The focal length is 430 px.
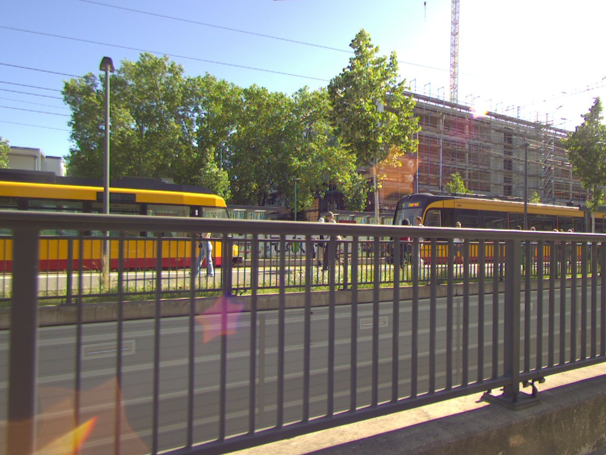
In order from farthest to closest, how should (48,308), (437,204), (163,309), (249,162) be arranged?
(249,162), (437,204), (163,309), (48,308)

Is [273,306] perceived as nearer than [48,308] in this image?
No

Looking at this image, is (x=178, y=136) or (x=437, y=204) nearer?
(x=437, y=204)

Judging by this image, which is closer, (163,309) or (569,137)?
(163,309)

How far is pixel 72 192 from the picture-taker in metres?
14.9

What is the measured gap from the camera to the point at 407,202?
63.7ft

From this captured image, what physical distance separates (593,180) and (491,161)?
54.3 m

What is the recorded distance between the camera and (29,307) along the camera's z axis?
247 inches

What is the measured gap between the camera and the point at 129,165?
49.3m

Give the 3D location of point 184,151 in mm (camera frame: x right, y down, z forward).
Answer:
(-12592, -7827, 46499)

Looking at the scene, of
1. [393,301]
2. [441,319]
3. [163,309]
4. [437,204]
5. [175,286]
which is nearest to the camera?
[163,309]

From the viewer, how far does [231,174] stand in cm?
4175

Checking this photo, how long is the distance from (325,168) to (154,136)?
2068cm

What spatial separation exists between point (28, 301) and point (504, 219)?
1975 centimetres

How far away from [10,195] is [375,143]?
11725 mm

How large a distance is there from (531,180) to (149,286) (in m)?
75.5

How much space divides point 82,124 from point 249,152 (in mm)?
16946

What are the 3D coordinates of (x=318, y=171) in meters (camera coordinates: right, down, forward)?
(1.54, -5.18, 41.41)

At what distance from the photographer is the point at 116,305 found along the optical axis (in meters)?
6.68

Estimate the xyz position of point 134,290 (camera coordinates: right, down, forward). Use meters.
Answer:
(-3.13, 1.13, 8.13)

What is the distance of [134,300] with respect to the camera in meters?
6.94

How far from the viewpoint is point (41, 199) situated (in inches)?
574

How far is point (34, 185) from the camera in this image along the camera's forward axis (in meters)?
14.4
